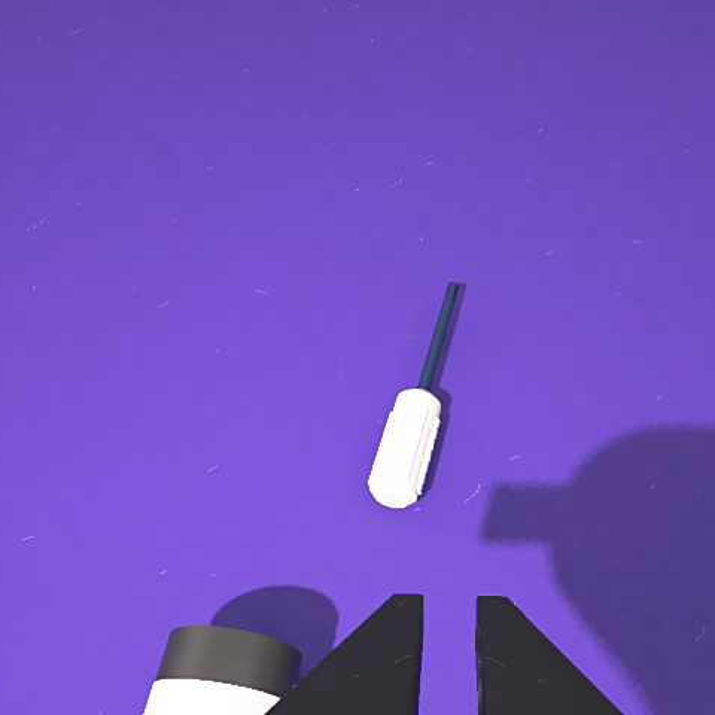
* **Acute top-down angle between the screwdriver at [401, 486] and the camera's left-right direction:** 73°
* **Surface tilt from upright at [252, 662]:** 59°
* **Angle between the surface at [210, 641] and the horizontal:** 6°
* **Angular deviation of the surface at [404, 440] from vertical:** 82°
